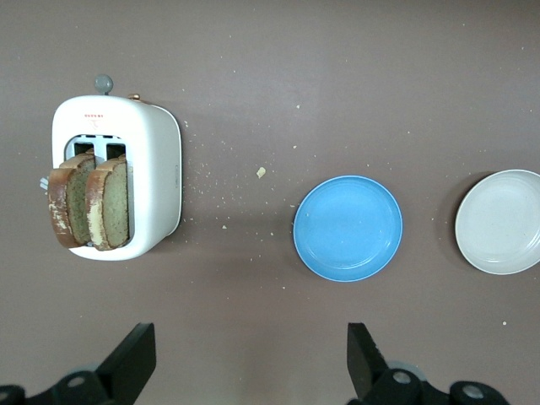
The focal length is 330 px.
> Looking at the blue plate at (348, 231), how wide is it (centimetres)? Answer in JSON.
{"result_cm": 19.8}
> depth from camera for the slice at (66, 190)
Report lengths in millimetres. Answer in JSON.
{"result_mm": 366}
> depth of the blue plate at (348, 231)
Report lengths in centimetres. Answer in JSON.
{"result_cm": 60.9}
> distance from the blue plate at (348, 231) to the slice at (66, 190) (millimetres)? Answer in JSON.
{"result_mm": 450}
